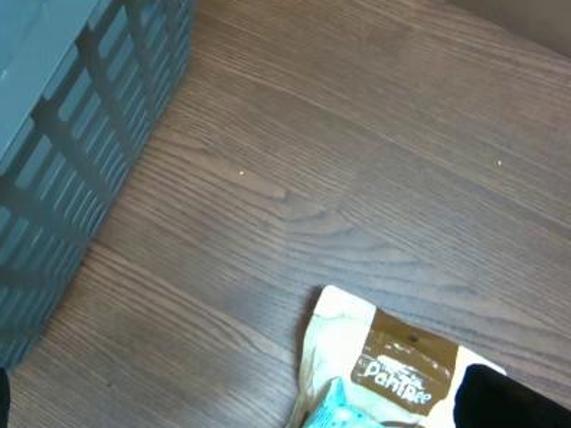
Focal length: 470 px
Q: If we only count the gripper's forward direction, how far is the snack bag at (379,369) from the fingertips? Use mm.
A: 196 millimeters
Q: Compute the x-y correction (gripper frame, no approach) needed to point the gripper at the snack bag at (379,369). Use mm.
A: right by 116 millimeters / down by 183 millimeters
